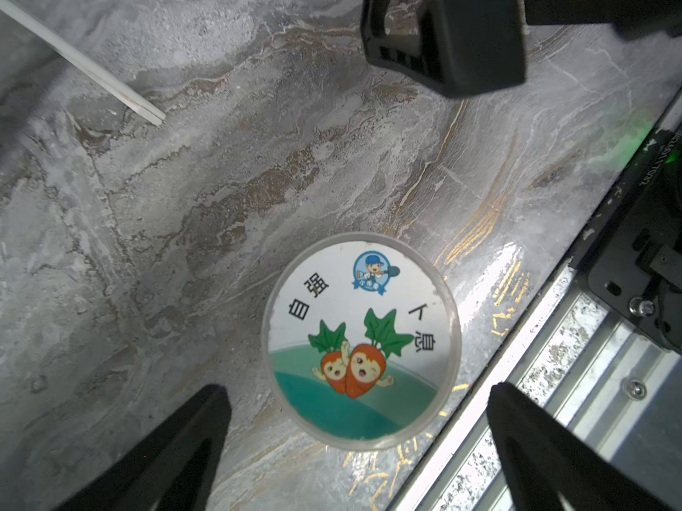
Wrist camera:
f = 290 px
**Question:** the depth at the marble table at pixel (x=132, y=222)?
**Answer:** 22.7 centimeters

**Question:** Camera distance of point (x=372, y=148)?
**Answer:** 20.5 centimeters

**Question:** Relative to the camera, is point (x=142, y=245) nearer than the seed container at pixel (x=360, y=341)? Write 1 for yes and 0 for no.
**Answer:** 0

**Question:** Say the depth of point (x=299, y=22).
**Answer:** 21.3 centimeters

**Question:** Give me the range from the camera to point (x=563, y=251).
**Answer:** 18.7 centimeters

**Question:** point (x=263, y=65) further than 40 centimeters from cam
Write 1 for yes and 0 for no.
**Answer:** 0

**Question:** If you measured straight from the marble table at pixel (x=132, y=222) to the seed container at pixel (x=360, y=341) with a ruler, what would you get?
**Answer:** 20.6 centimeters

